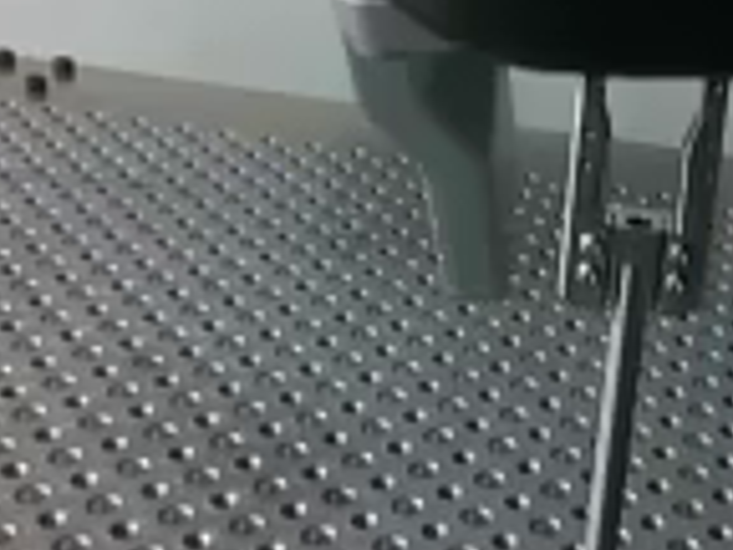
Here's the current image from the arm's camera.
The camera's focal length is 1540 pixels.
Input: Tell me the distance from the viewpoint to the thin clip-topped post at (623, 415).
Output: 34.8 centimetres, roughly.
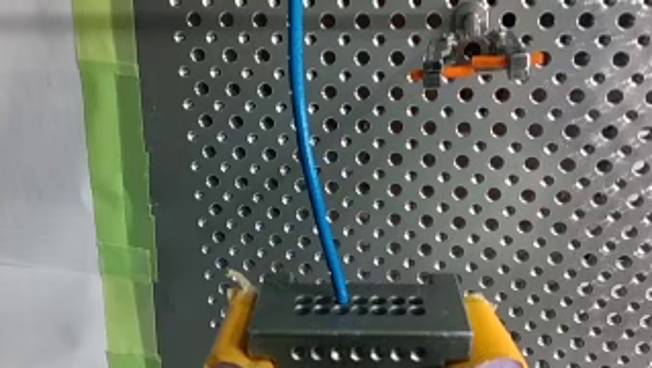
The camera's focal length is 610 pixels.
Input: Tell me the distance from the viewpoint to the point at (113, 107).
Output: 40.3 centimetres, roughly.
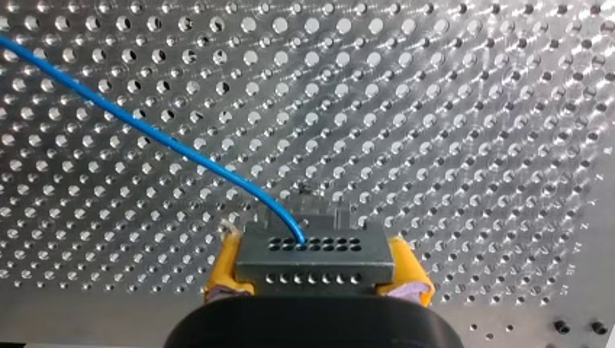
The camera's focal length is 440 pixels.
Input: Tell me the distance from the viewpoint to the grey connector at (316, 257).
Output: 11.5 centimetres, roughly.
